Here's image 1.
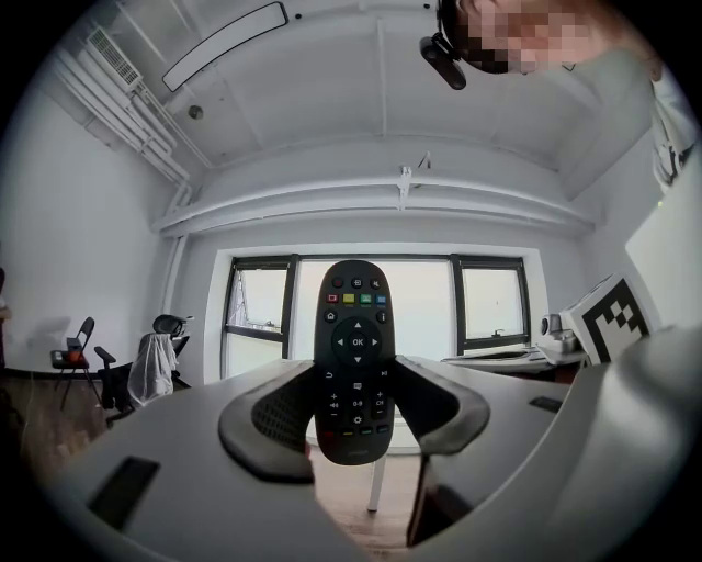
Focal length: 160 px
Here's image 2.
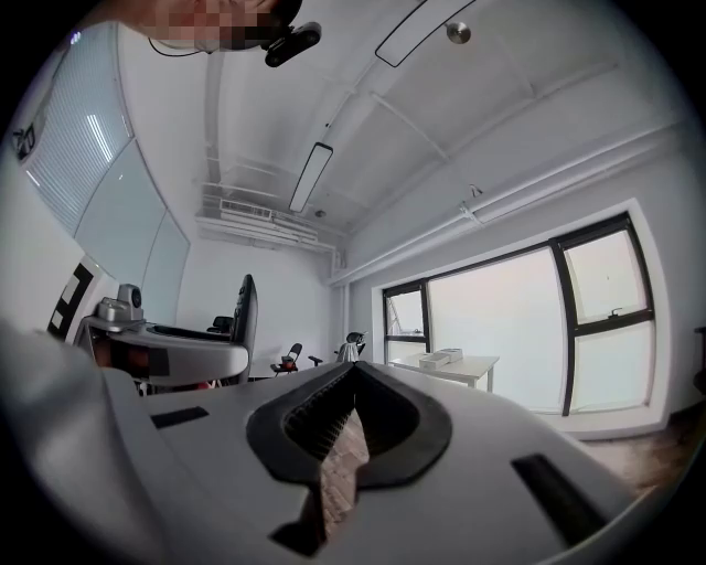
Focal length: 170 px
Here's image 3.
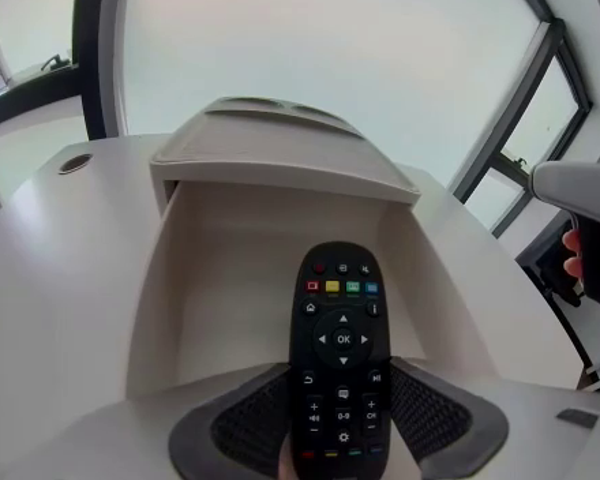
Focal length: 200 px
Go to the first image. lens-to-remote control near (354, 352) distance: 0.10m
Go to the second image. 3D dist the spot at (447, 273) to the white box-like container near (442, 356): 1.18m
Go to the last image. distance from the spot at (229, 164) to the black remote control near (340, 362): 0.12m
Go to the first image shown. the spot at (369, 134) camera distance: 1.56m
